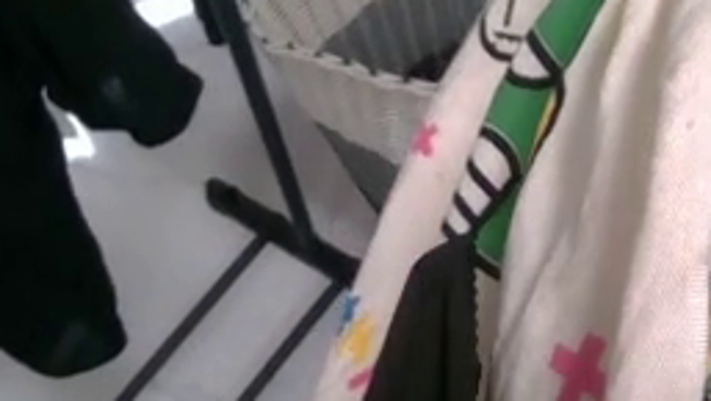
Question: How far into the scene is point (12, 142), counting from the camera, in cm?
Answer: 65.5 cm.

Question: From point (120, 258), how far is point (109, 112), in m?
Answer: 0.811 m.

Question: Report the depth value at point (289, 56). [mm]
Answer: 943 mm.

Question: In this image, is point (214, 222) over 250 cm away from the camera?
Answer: No.

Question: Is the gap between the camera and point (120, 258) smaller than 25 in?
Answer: No.

